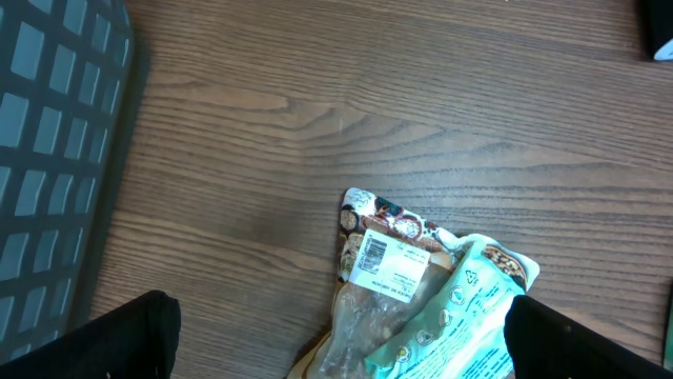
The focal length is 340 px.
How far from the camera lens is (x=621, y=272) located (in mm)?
265

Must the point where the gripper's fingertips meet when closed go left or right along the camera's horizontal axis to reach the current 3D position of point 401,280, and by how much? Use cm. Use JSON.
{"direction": "right", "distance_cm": 4.5}

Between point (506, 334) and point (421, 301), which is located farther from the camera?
point (421, 301)

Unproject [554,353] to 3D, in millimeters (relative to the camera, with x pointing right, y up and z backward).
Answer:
(48, -36, -75)

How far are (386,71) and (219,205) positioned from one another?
0.586ft

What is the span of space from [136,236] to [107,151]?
7.7cm

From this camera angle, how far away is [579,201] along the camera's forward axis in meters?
0.27

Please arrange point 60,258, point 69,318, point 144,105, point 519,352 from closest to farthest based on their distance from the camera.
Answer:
point 519,352
point 60,258
point 69,318
point 144,105

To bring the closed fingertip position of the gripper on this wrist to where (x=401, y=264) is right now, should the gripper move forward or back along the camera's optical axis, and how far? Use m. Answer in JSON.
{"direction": "forward", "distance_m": 0.148}

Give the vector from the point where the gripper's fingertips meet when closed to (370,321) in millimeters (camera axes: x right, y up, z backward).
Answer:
(23, -58, -143)

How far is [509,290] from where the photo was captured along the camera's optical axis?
239 mm

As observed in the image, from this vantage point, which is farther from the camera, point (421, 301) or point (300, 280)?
point (300, 280)

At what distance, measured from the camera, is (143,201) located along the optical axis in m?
0.29

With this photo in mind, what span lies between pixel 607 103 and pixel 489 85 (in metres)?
0.10

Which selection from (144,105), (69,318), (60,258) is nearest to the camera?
(60,258)

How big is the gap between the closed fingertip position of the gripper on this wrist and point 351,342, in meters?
0.16

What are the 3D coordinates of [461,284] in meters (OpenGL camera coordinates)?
(0.084, -0.064, -0.234)

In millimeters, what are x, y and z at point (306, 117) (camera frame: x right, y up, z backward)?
(-27, 61, -285)

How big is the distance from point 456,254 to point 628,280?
0.471 feet

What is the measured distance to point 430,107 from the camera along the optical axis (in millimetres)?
281

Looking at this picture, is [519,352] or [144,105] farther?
[144,105]

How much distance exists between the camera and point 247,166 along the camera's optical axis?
0.28 meters

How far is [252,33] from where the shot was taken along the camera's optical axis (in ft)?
0.96

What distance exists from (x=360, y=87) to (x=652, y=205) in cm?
25.1

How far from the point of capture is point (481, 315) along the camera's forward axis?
229 mm

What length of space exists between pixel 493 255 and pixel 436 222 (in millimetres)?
48

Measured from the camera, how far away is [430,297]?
24.1cm
